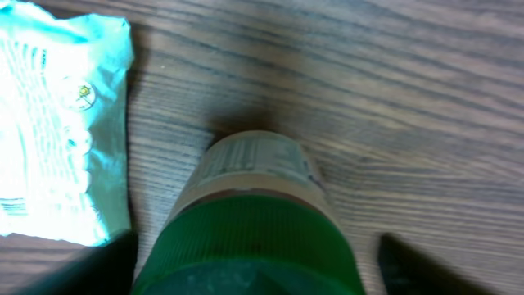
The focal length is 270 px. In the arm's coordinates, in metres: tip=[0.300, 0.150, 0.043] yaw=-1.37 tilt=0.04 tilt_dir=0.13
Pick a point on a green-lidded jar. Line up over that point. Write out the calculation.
Green-lidded jar: pixel (251, 241)
Where the gripper would land: (259, 176)
Error right in the image: about -0.002 m
Error up in the image: about 0.027 m (measured parallel to the ground, though from here the point appears below the landing spot)
Image right, in the arm's axes = (cos(yaw), sin(yaw)) = (cos(-1.37), sin(-1.37)) = (0.199, -0.980)
Image up, in the arm's axes = (-sin(yaw), cos(yaw)) = (0.980, 0.199)
Move = error right * image right + error up * image up = -0.002 * (0.199, -0.980) + 0.027 * (0.980, 0.199) = (0.026, 0.007) m
Goal = tip + move = (0.300, 0.150) + (0.026, 0.007) = (0.326, 0.157) m
Distance to move = sqrt(0.026^2 + 0.007^2) = 0.027 m
Already lined up (within 0.02 m)? 0.027 >= 0.02, so no
